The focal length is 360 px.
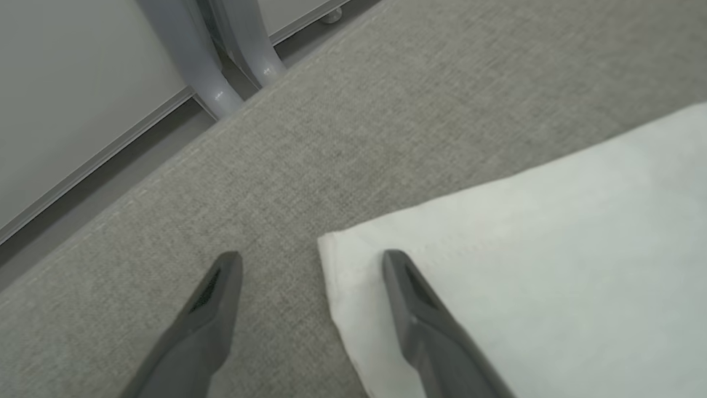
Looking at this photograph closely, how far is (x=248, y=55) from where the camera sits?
1.521 feet

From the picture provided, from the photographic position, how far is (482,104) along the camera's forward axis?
129 mm

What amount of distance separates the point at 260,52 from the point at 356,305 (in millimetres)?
451

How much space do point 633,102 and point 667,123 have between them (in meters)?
0.01

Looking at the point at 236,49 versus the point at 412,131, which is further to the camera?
the point at 236,49

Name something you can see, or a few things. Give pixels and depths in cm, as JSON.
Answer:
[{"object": "sleeve", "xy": [548, 284], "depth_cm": 10.2}]

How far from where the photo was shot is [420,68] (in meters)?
0.14

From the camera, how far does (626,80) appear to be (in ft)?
0.42

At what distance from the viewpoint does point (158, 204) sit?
11.7cm

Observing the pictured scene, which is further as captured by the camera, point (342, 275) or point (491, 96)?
point (491, 96)

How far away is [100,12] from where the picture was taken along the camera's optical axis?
1.029 ft

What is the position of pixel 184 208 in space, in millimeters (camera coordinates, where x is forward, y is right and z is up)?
(116, -57, -3)

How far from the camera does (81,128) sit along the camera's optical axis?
37.4 centimetres

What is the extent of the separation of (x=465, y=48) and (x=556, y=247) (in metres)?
0.08

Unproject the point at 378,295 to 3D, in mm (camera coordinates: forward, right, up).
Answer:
(101, 7, -28)

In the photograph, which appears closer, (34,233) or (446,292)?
(446,292)

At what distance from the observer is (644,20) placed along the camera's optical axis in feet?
0.47

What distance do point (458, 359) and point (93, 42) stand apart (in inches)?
16.26
